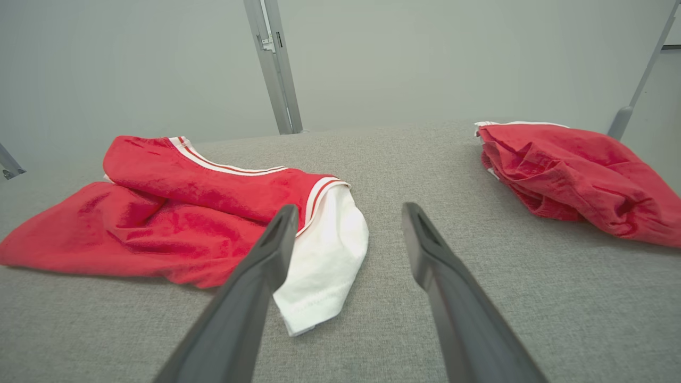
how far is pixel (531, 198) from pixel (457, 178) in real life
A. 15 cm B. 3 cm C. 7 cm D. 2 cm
C

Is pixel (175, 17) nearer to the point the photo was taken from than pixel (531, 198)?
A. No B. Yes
A

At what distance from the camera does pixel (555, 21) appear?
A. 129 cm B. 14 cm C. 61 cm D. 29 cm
C

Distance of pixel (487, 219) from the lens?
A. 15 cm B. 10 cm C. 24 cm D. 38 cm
C

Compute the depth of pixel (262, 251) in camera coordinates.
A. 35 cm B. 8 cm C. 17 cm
B

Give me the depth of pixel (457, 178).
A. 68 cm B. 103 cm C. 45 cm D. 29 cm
D

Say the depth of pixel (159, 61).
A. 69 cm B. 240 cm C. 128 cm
A

